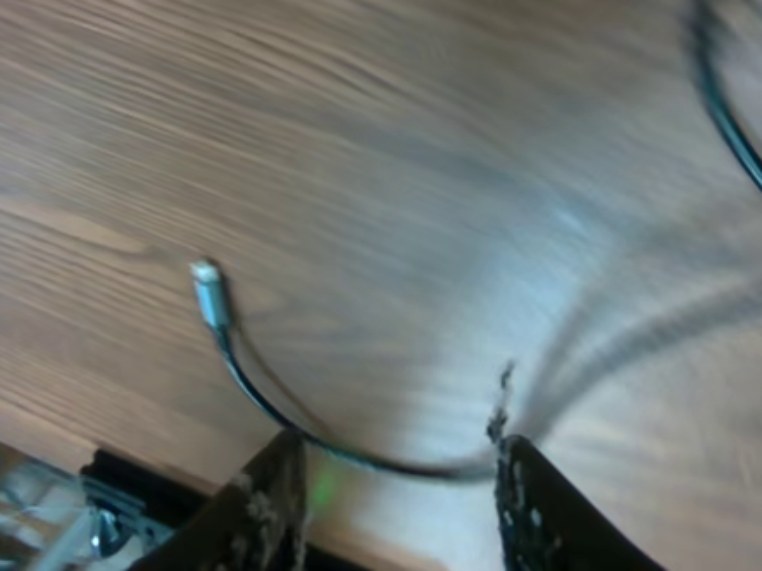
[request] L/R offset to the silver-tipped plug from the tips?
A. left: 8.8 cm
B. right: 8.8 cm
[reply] A
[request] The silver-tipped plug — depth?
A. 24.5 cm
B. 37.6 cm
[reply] A
